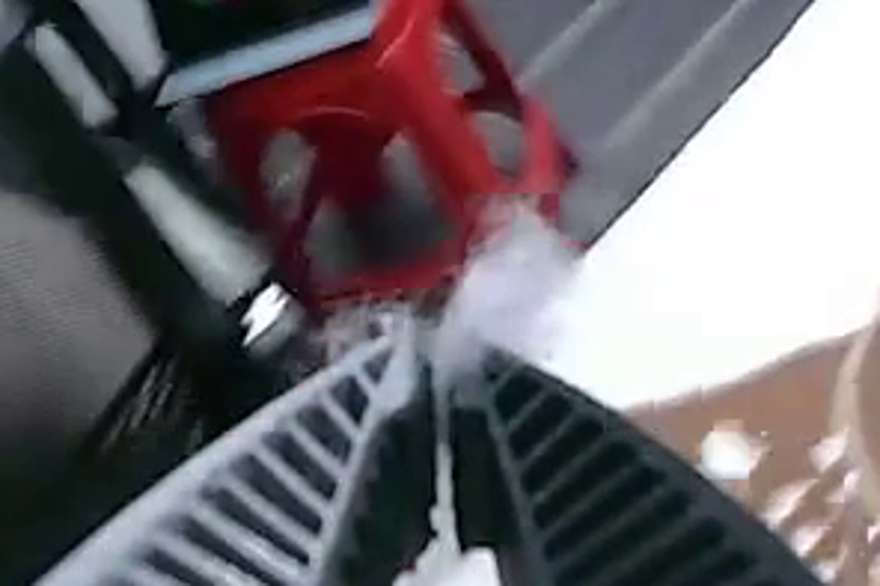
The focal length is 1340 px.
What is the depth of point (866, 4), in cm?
58.7
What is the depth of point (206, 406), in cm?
75.6
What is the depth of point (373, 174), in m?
1.681
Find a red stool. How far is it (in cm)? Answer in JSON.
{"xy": [382, 90], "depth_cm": 134.2}
